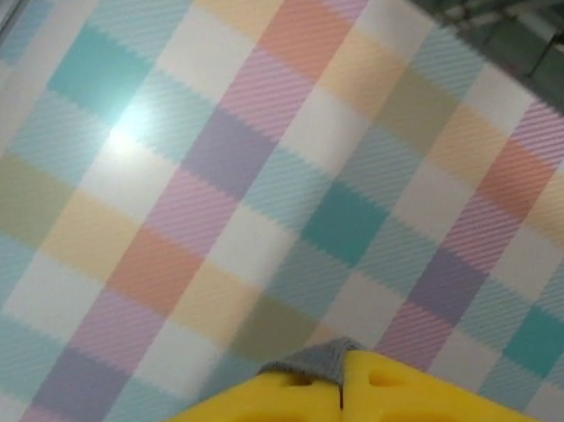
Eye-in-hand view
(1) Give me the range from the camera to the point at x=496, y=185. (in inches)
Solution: Approx. 28.7 in.
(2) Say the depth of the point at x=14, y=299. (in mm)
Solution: Approx. 697 mm.
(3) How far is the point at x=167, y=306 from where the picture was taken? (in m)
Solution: Approx. 0.718 m.
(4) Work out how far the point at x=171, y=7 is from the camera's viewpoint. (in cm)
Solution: Approx. 64.4 cm.
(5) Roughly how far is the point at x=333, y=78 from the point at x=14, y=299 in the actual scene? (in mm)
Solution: Approx. 469 mm.
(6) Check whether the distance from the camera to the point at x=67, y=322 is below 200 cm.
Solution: Yes.
